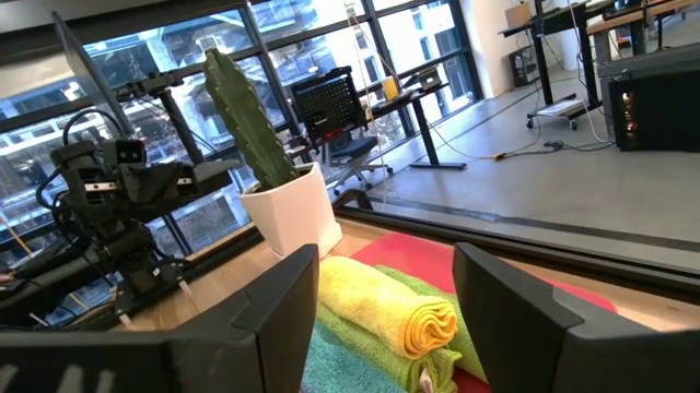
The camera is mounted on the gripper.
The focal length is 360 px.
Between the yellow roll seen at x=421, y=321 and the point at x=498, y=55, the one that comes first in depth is the yellow roll seen at x=421, y=321.
